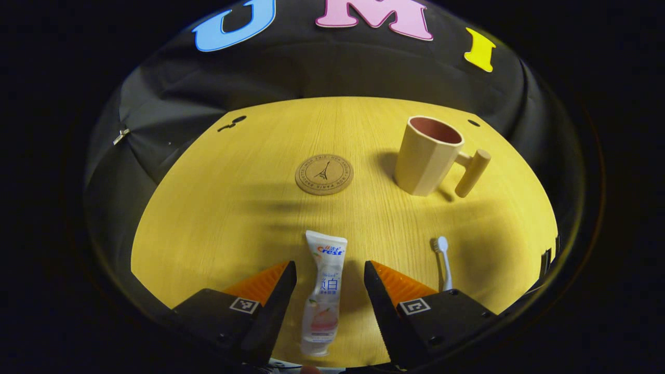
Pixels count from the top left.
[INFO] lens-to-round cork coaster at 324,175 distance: 26 centimeters
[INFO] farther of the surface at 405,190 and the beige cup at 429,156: the surface at 405,190
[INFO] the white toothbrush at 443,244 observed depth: 17 centimeters
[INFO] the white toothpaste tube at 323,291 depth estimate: 13 centimeters
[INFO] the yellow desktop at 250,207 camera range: 23 centimeters
